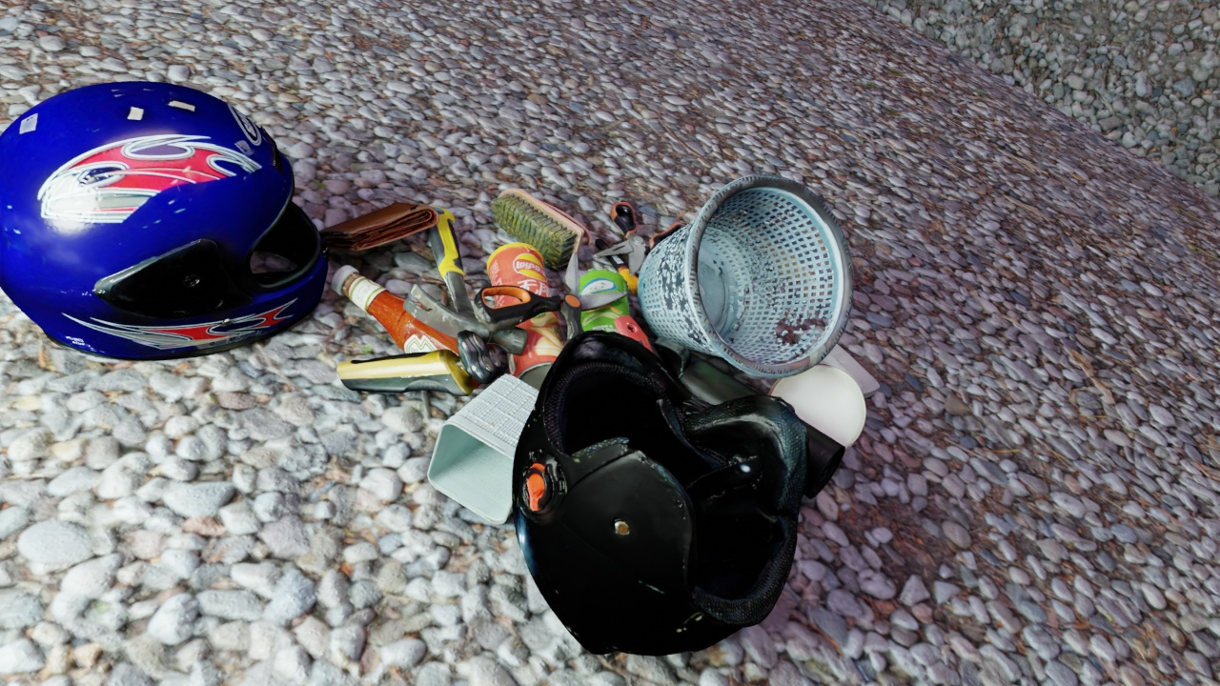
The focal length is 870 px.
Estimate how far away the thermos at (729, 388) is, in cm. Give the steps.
Edges: (659, 339), (824, 486)
Physical size across the view: about 24.7 cm
Apparent size = sqrt((824 - 659)^2 + (486 - 339)^2) = 221 px
Distance = focal length * physical size / apparent size = 870 * 24.7 / 221 = 97.2 cm
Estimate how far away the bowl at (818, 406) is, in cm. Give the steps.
Edges: (776, 381), (859, 436)
Physical size across the view: about 11.7 cm
Apparent size = sqrt((859 - 776)^2 + (436 - 381)^2) = 100 px
Distance = focal length * physical size / apparent size = 870 * 11.7 / 100 = 101.8 cm
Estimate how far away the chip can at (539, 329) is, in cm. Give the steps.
Edges: (498, 247), (540, 386)
Physical size across the view: about 16.9 cm
Apparent size = sqrt((540 - 498)^2 + (386 - 247)^2) = 145 px
Distance = focal length * physical size / apparent size = 870 * 16.9 / 145 = 101.4 cm
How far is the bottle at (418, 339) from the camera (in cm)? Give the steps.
Edges: (333, 277), (497, 365)
Physical size across the view: about 20.5 cm
Apparent size = sqrt((497 - 333)^2 + (365 - 277)^2) = 186 px
Distance = focal length * physical size / apparent size = 870 * 20.5 / 186 = 95.9 cm
